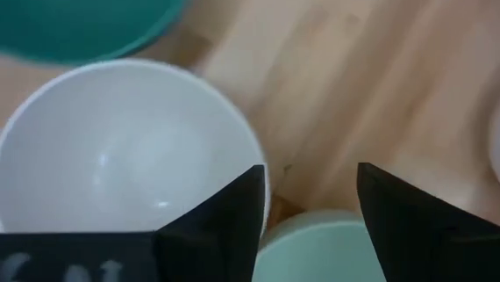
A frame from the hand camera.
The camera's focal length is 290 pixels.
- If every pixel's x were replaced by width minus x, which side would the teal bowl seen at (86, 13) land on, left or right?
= right
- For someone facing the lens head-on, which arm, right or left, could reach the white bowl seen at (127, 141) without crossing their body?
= right
